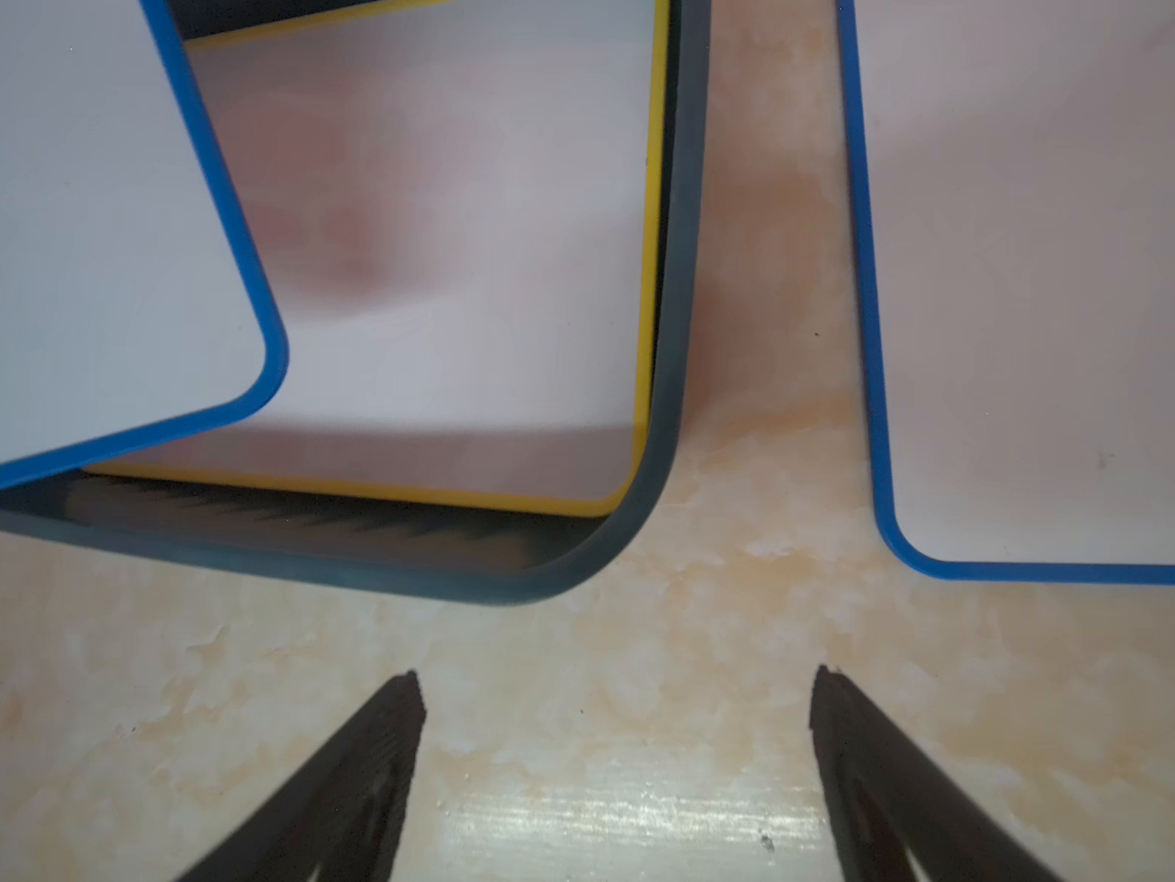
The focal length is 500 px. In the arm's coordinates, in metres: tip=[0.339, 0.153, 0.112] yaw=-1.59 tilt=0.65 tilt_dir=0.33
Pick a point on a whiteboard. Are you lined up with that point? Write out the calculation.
Whiteboard: at (1083, 175)
Spot straight below the gripper: (673, 612)
Gap right in the image ~ 0.144 m
Gap up in the image ~ 0.145 m
Image right, in the arm's axes = (cos(yaw), sin(yaw)) = (cos(-1.59), sin(-1.59)) = (-0.019, -1.000)
Image up, in the arm's axes = (-sin(yaw), cos(yaw)) = (1.000, -0.019)
Move = gap right * image right + gap up * image up = 0.144 * (-0.019, -1.000) + 0.145 * (1.000, -0.019) = (0.142, -0.147) m
Goal = tip + move = (0.339, 0.153) + (0.142, -0.147) = (0.481, 0.006) m
Length of the move = sqrt(0.142**2 + (-0.147)**2) = 0.204 m
Lined up (within 0.02 m)? 0.204 >= 0.02, so no
